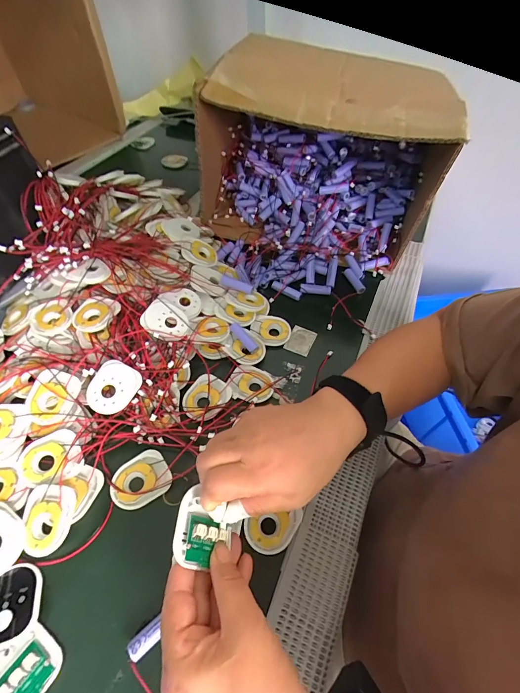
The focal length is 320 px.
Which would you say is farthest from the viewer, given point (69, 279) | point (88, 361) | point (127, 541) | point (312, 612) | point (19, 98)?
point (19, 98)

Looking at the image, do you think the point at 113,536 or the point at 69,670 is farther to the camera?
the point at 113,536

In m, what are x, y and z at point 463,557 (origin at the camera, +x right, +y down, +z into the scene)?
(0.141, 0.147, 0.222)

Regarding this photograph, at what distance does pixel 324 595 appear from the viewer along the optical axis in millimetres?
283

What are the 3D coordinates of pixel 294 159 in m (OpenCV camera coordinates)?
(0.062, -0.337, 0.577)

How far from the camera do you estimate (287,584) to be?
0.937 feet

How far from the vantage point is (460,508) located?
9.44 inches

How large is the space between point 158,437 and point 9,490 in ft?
0.481

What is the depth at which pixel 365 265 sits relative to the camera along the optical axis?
20.92 inches

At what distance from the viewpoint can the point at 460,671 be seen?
0.192m

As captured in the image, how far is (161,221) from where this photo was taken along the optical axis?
19.47 inches

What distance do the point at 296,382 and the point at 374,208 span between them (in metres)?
0.340

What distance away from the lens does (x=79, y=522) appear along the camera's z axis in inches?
12.17

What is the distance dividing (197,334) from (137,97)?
1.159m

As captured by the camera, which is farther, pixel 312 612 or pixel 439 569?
pixel 312 612

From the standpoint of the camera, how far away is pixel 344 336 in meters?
0.523

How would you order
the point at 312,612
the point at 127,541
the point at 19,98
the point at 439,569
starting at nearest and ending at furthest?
the point at 439,569, the point at 312,612, the point at 127,541, the point at 19,98

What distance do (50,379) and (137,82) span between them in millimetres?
1188

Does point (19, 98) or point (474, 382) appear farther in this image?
point (19, 98)

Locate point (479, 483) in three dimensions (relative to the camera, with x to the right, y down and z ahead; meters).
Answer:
(0.160, 0.100, 0.233)

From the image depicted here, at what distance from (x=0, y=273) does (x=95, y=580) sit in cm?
41.4

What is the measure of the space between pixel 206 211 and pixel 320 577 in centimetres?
53.0

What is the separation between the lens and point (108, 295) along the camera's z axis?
42.6cm
